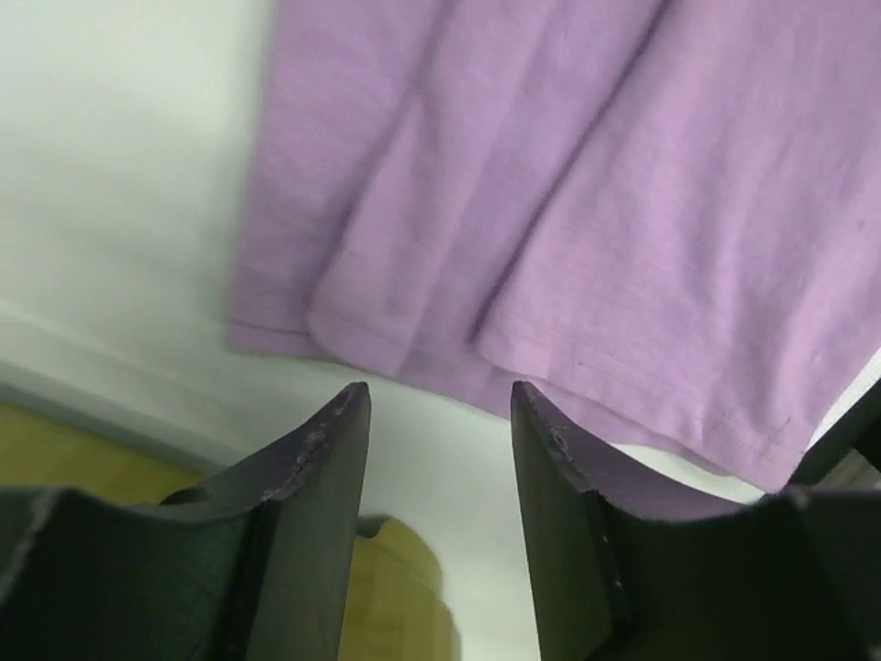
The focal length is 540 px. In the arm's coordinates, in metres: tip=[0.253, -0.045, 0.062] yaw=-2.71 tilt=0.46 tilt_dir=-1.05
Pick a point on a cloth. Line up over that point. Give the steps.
Cloth: pixel (610, 203)
Spot straight below the gripper: (445, 328)
Gap right in the picture ≈ 0.053 m
Gap up in the picture ≈ 0.045 m
Picture right, in the arm's axes = (cos(yaw), sin(yaw)) = (cos(-2.71), sin(-2.71)) = (-0.908, -0.418)
Picture up, in the arm's axes = (-sin(yaw), cos(yaw)) = (0.418, -0.908)
Move = gap right × picture right + gap up × picture up = 0.053 × (-0.908, -0.418) + 0.045 × (0.418, -0.908) = (-0.029, -0.063) m
New position = tip + move = (0.253, -0.045) + (-0.029, -0.063) = (0.224, -0.108) m
Length of the move = √((-0.029)² + (-0.063)²) = 0.069 m
Lined up before moving (within 0.02 m)? 0.069 ≥ 0.02, so no
